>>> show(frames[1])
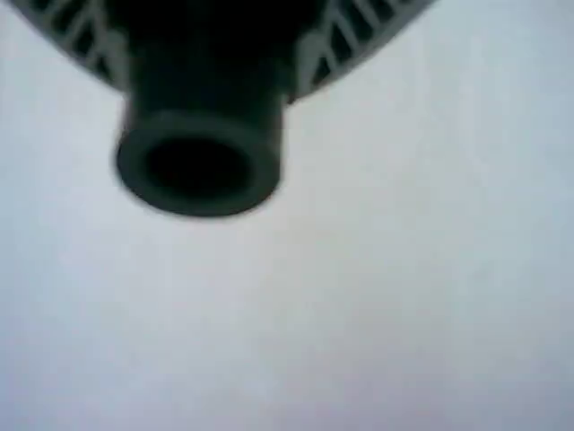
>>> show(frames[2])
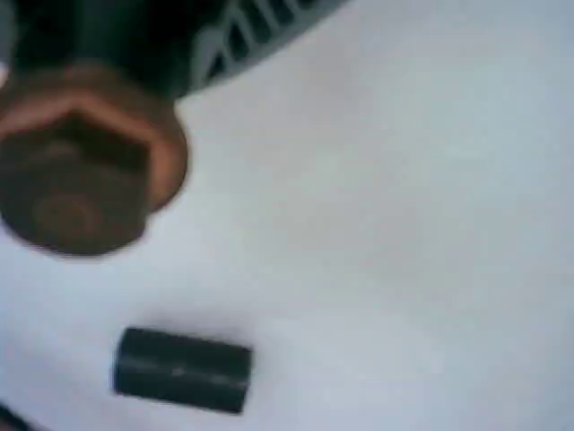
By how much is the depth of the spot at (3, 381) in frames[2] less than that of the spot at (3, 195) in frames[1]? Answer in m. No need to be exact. 0.13 m
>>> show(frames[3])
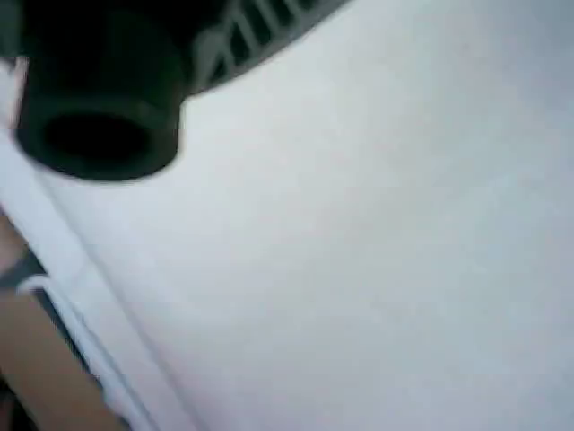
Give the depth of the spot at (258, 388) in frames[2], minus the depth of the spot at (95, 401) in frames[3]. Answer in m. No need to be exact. -0.08 m
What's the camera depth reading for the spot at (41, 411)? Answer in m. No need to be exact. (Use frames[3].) 0.25 m
